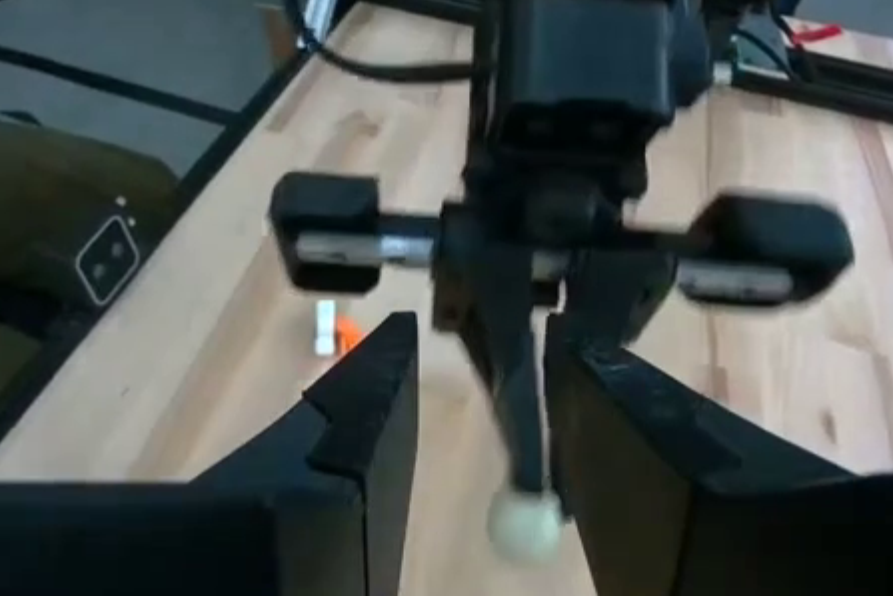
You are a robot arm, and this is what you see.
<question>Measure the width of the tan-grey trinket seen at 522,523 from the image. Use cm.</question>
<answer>2.1</answer>
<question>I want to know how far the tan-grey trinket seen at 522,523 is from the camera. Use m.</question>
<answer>0.180</answer>
